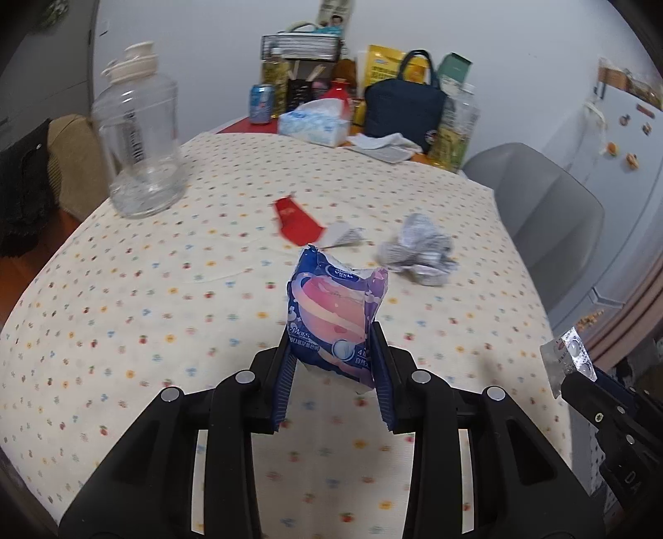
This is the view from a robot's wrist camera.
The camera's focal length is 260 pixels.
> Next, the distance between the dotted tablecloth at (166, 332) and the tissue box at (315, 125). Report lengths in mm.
Close to 463 millimetres.
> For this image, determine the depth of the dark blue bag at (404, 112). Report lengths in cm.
Roughly 53.6 centimetres from the viewpoint.
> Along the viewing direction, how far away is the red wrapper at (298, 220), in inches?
It's roughly 11.1 inches from the lens.
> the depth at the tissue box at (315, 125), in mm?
About 466 millimetres from the camera.
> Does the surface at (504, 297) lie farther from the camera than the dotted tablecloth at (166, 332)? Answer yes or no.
yes
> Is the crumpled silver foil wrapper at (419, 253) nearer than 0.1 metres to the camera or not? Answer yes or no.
no
